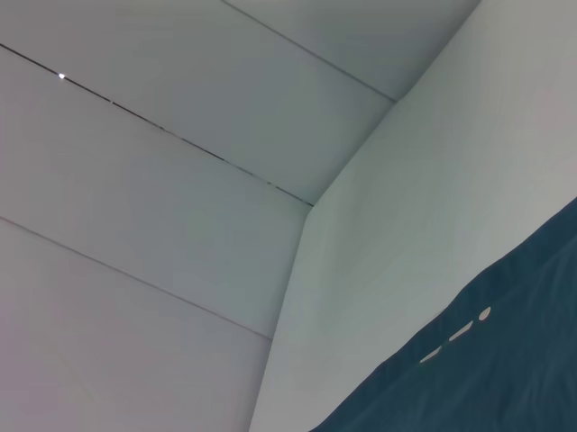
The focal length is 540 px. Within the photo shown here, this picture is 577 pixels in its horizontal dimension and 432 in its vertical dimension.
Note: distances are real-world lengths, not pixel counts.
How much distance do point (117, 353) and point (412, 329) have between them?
1.987 feet

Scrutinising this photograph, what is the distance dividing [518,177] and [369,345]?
26.9 centimetres

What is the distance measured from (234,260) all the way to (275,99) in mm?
354

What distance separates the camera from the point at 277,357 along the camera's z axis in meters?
1.034

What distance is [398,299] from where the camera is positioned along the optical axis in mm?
657

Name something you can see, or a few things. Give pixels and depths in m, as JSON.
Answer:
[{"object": "white panelled wall", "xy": [181, 180], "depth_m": 1.220}]

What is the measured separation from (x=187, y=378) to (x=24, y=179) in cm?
49.8

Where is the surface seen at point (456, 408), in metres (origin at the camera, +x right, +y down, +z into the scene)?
(0.135, 0.158, 0.457)

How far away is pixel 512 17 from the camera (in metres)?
0.752

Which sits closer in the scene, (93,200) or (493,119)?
(493,119)

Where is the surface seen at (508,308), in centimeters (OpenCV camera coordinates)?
(17.6, 7.5, 45.4)

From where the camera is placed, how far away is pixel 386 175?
0.932 metres

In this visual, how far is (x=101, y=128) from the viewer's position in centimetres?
119.4

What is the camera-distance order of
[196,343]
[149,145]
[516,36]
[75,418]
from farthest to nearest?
[149,145], [196,343], [75,418], [516,36]

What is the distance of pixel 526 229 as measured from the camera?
48.4cm

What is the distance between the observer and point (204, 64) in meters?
1.106

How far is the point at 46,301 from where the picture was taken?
0.977 metres

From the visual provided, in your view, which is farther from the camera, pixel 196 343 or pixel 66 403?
pixel 196 343
